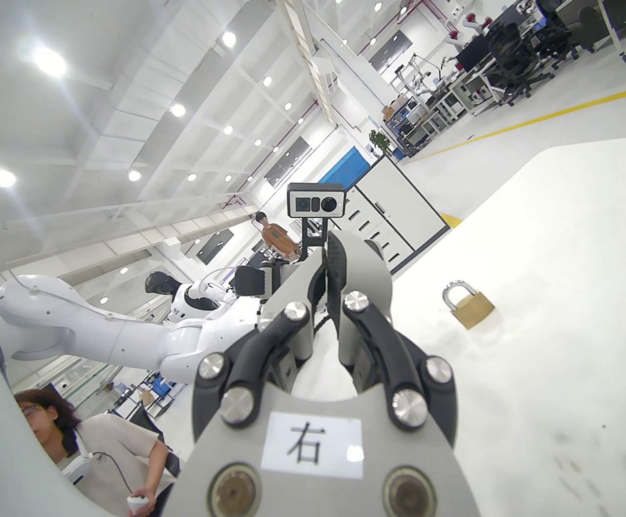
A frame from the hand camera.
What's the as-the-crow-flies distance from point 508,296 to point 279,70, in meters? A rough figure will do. 6.68
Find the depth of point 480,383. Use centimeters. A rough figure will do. 23
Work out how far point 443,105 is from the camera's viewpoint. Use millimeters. 5372
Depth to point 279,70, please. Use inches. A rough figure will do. 211
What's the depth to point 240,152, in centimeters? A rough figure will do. 627
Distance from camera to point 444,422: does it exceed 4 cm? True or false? True.
